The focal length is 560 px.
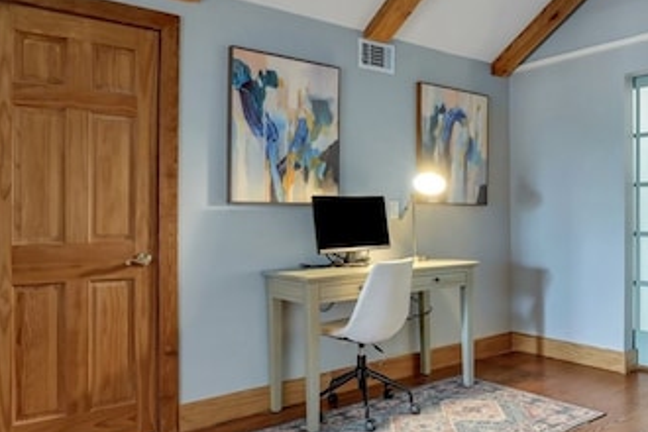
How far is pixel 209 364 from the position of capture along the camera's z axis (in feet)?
11.0

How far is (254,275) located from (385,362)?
1.18 m

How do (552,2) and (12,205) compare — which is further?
(552,2)

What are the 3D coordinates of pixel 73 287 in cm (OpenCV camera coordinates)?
(-120, 35, 304)

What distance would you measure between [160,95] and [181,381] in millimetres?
1569

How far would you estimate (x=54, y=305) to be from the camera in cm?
301

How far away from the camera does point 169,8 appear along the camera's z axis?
10.7ft

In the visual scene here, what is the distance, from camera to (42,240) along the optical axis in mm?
2973

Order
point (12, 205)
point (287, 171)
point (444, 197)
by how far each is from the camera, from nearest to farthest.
point (12, 205), point (287, 171), point (444, 197)

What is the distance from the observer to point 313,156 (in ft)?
12.0

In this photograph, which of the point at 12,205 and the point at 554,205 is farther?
the point at 554,205

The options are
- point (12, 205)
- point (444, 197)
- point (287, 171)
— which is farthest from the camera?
point (444, 197)

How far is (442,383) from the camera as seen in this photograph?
380 centimetres

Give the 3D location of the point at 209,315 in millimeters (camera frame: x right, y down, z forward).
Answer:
(-620, 563, 3366)

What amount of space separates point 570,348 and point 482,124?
1961mm

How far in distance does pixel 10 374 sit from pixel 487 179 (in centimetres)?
342

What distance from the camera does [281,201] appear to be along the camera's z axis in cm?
357

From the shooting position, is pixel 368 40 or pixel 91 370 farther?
pixel 368 40

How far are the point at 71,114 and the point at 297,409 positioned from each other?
80.9 inches

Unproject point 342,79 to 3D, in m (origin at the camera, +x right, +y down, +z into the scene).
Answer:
(0.15, -0.93, 3.83)

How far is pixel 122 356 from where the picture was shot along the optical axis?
10.4ft

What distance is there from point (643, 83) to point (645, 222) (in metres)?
1.05

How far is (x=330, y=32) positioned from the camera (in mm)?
3786
